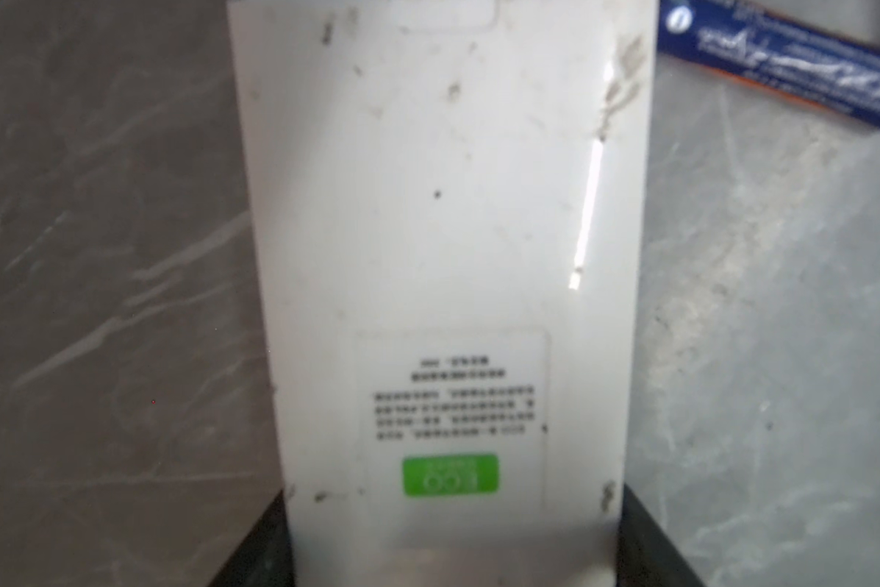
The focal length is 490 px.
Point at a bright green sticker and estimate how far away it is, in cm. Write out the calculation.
Location: (437, 474)
Opposite edges: (403, 477), (498, 473)
Size in the image = √((498 - 403)² + (477 - 473)²) = 95 px
Actual size ≈ 1.5 cm
Distance from the camera = focal length · actual size / size in the image = 490 · 1.5 / 95 = 7.7 cm
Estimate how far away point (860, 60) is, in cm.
6.7
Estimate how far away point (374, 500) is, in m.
0.08
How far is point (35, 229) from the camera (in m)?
0.10
